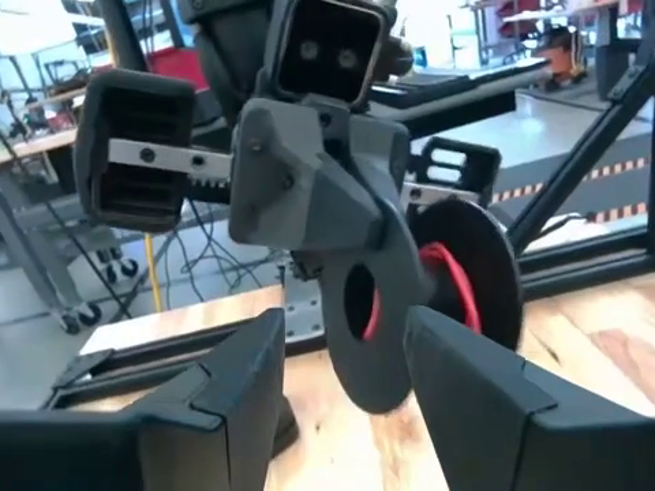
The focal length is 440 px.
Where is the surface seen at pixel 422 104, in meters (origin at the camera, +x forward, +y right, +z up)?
(0.837, 0.177, 0.265)

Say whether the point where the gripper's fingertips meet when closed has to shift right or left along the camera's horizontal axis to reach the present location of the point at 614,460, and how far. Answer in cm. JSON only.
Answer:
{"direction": "right", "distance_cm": 2.3}

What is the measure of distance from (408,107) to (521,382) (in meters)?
0.836

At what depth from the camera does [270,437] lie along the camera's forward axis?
0.081 metres

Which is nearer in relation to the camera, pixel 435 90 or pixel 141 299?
pixel 435 90

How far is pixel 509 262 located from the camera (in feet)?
0.405

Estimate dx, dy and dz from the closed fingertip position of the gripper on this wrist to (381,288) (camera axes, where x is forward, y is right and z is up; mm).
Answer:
(21, 10, 8)

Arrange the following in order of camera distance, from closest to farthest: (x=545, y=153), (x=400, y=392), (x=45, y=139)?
1. (x=400, y=392)
2. (x=45, y=139)
3. (x=545, y=153)

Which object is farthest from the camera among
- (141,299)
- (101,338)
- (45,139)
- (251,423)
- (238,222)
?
(141,299)

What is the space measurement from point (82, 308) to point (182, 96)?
252.2 cm

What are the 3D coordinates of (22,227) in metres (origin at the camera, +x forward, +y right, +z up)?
(2.084, -1.490, 0.090)

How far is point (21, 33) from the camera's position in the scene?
420.7 cm

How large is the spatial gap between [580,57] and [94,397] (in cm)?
476.4

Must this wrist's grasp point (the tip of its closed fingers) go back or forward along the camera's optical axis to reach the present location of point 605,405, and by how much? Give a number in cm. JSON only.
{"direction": "back", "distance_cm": 4.9}

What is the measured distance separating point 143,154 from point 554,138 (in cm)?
355.2

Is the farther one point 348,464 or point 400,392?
point 348,464

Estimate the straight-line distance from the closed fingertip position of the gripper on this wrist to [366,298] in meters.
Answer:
0.036

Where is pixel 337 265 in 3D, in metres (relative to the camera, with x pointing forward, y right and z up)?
(0.153, 0.003, -0.007)

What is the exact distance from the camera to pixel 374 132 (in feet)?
0.608

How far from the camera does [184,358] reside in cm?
53.4

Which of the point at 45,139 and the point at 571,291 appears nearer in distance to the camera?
the point at 571,291

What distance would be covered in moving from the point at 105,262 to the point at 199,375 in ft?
10.125

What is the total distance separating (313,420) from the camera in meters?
0.413

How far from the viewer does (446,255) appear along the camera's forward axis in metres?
0.138

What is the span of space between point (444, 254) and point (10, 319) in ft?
10.775

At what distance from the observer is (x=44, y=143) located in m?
1.935

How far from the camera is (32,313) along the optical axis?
8.769 feet
